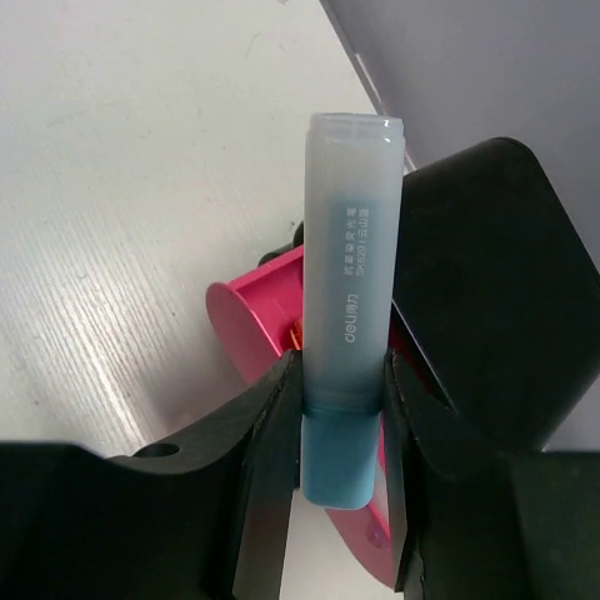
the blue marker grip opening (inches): 1
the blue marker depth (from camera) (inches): 4
